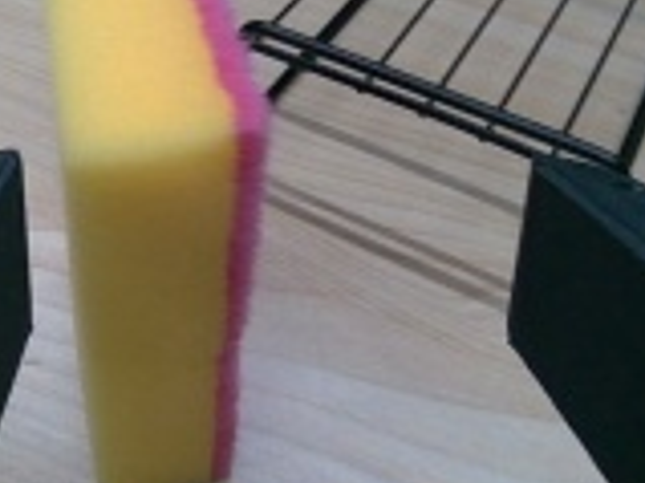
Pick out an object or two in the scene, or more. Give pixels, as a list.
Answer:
- wire basket [561,6]

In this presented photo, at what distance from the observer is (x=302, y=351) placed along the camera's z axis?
0.23 metres

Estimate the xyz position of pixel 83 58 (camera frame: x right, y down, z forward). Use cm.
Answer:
(-3.6, -2.7, 12.8)

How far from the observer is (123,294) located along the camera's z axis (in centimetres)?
13.9

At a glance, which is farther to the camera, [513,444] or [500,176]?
[500,176]

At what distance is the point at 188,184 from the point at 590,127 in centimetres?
20.6

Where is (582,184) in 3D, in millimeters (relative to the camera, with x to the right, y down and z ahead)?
(27, -6, 97)

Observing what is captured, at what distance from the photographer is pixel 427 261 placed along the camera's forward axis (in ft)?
0.83

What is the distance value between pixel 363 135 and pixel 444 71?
0.160ft

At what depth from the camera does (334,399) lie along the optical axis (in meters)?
0.22

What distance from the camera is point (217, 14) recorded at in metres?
0.14

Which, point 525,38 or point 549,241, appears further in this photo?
point 525,38

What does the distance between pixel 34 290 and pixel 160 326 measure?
0.10m

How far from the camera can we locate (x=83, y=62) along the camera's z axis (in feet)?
0.42

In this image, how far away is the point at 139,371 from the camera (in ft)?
0.52

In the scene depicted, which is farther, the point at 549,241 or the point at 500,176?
the point at 500,176

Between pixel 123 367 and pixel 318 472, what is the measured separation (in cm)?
7.0

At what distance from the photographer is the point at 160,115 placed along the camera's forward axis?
12.1 centimetres
